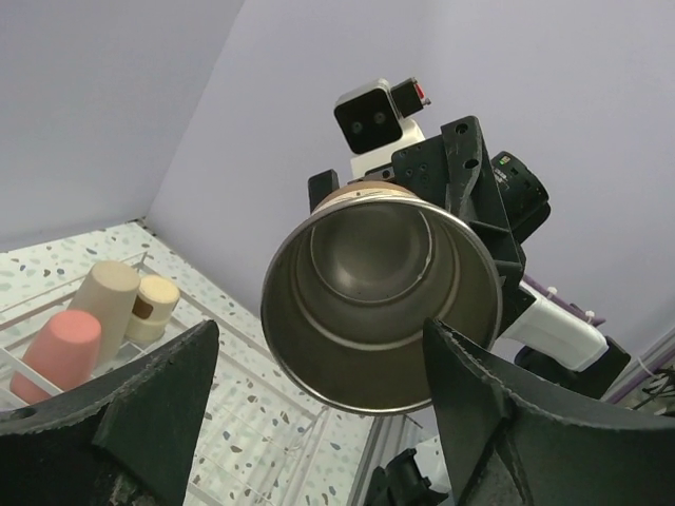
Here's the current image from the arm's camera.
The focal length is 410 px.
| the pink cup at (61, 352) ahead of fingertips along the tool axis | 14.0 cm |
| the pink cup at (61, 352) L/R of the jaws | left |
